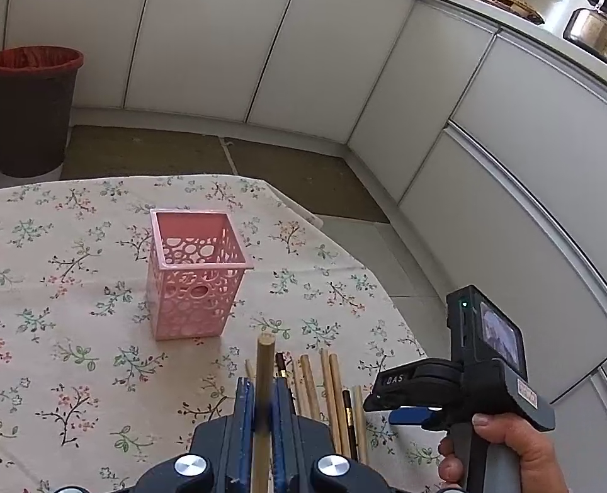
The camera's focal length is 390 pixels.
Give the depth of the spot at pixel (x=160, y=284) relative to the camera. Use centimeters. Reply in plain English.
Looking through the camera, the spot at pixel (x=160, y=284) is about 29.7 centimeters away.
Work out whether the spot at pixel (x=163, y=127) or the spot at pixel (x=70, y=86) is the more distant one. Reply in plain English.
Of the spot at pixel (x=163, y=127) and the spot at pixel (x=70, y=86), the one with the larger depth is the spot at pixel (x=163, y=127).
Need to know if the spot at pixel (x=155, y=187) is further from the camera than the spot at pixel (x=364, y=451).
Yep
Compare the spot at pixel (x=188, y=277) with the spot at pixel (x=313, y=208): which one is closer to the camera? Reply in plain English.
The nearer to the camera, of the spot at pixel (x=188, y=277) and the spot at pixel (x=313, y=208), is the spot at pixel (x=188, y=277).
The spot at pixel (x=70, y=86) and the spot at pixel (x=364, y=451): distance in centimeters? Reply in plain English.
Taking depth into account, the spot at pixel (x=70, y=86) and the spot at pixel (x=364, y=451) are 95.6 centimeters apart.
